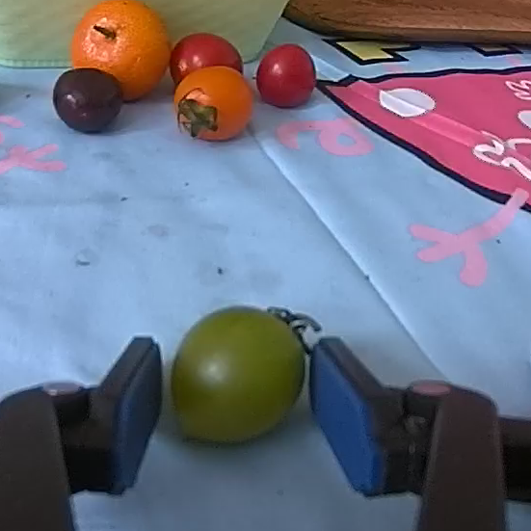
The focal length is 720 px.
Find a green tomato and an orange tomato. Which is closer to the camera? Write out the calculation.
Green tomato: pixel (236, 376), depth ≈ 14.0 cm
Orange tomato: pixel (215, 102), depth ≈ 25.3 cm
Compare the depths: 14.0 < 25.3
Closer to the camera: green tomato
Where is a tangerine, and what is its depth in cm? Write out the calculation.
Location: (121, 44)
Opposite edges: (81, 19), (165, 70)
Size in the image = √((165 − 81)² + (70 − 19)²) = 98 px
True size ≈ 3.9 cm
Depth = focal length × true size / size in the image = 720 × 3.9 / 98 = 28.7 cm
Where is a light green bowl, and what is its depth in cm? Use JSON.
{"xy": [35, 8], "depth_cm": 28.3}
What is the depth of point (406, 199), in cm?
24.7
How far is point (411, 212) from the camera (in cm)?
24.0
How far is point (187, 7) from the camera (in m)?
0.300
